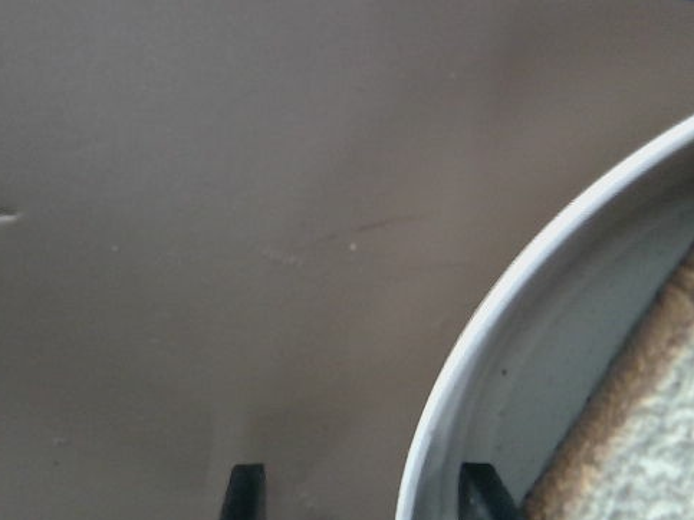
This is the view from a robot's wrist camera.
The spot at (x=105, y=454) closer than 10 in to the lens? Yes or no?

Yes.

Do you think the spot at (x=15, y=130) or the spot at (x=334, y=496) is closer to the camera?

spot at (x=15, y=130)

What's the length of the vector from the spot at (x=539, y=20) to the spot at (x=625, y=252) in inches?

2.1

Looking at this photo, what's the depth of the spot at (x=539, y=20) in inches?

5.5

does the spot at (x=267, y=128) sit further than 8 in away from the lens
Yes or no?

No.

Depth estimate for the spot at (x=430, y=96), please. (in inches)

5.6

